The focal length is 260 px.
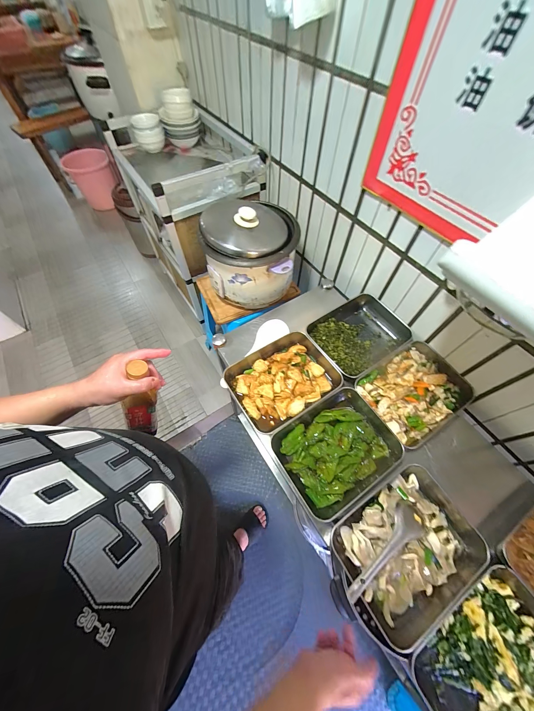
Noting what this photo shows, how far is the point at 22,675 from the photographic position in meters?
0.172

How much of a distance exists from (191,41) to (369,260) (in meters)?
1.012

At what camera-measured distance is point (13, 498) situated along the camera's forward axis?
0.198 metres

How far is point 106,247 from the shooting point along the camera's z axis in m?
1.645

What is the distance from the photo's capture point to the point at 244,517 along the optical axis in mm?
1179

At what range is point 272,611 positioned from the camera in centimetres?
102.8

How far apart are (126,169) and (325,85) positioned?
80.5cm

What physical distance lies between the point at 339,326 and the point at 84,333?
1.362 metres

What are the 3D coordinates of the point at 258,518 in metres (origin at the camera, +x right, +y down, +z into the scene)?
(-0.038, 0.734, 1.146)

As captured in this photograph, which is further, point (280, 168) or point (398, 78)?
point (280, 168)

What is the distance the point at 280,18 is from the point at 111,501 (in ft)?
3.537

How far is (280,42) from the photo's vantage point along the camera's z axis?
75.7 centimetres

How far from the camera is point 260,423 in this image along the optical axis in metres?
0.616

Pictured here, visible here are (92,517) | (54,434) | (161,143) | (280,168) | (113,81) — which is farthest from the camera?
(113,81)

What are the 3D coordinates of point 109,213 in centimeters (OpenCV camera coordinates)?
(-117.7, -106.3, 190.4)

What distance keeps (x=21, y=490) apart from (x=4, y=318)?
62.50 inches

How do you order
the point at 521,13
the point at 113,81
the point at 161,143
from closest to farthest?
the point at 521,13, the point at 161,143, the point at 113,81

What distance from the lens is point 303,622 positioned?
0.992 meters

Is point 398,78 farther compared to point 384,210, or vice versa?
point 384,210

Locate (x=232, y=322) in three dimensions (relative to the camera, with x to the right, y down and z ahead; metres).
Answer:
(-0.122, -0.116, 0.894)

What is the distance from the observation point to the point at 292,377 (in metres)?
0.667

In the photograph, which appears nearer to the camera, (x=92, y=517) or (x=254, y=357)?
(x=92, y=517)

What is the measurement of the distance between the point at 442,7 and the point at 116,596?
31.36 inches
